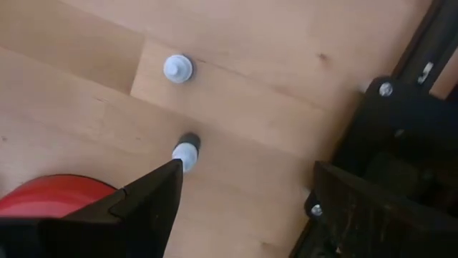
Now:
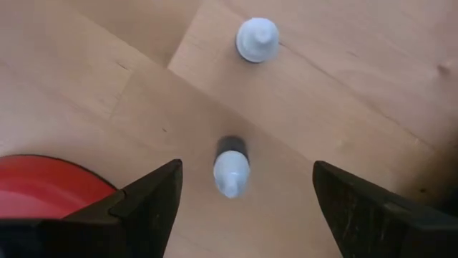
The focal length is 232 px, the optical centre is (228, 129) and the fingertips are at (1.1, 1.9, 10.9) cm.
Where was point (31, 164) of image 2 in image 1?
[52, 181]
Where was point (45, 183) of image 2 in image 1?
[66, 192]
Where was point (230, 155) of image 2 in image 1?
[182, 146]
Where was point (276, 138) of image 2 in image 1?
[219, 128]
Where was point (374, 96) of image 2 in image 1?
[281, 84]
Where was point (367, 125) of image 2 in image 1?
[282, 105]
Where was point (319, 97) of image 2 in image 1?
[242, 92]
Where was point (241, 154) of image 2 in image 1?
[190, 144]
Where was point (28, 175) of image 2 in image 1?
[53, 189]
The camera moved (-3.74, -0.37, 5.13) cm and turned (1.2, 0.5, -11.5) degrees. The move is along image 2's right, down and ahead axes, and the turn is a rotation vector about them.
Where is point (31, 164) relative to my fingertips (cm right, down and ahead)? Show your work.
Match in image 1: (52, 181)
Lens distortion: small
Without the rotation = (52, 181) rotated by (-1.2, -0.5, 11.5) degrees = (41, 150)
Disparity in y = 150 - 164 = -14 px
Pixels from centre = 150 - 129 = 21 px
Depth = (focal length * move down - pixels from centre * move ahead) / disparity = (232 * (-0.37) - 21 * 5.13) / (-14) = (-85.84 - 107.73) / (-14) = -193.57 / (-14) = 13.8 cm
Right of the camera ≈ -11.9 cm
Down from the camera ≈ 2.1 cm
From the fingertips = (right, down, depth) - fingertips = (-11.9, 2.1, 13.8) - (1.1, 1.9, 10.9) = (-13.0, 0.2, 2.9) cm
Between the fingers? no
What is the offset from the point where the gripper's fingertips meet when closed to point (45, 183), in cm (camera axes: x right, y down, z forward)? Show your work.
Match in image 1: (66, 192)
Lens distortion: small
Without the rotation = (66, 192) rotated by (-1.2, -0.5, 11.5) degrees = (52, 163)
Disparity in y = 163 - 183 = -20 px
Pixels from centre = 163 - 129 = 34 px
Depth = (focal length * move down - pixels from centre * move ahead) / disparity = (232 * (-0.37) - 34 * 5.13) / (-20) = (-85.84 - 174.42) / (-20) = -260.26 / (-20) = 13.0 cm
Right of the camera ≈ -10.4 cm
Down from the camera ≈ 3.1 cm
From the fingertips = (right, down, depth) - fingertips = (-10.4, 3.1, 13.0) - (1.1, 1.9, 10.9) = (-11.5, 1.2, 2.1) cm
Between the fingers? no
